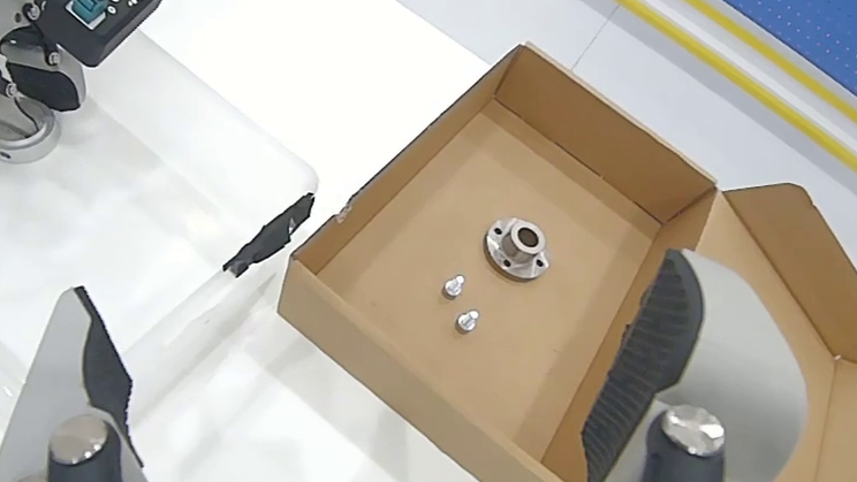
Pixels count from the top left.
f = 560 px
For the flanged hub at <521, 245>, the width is 4.8 cm.
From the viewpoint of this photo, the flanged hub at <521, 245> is 43.3 cm away.
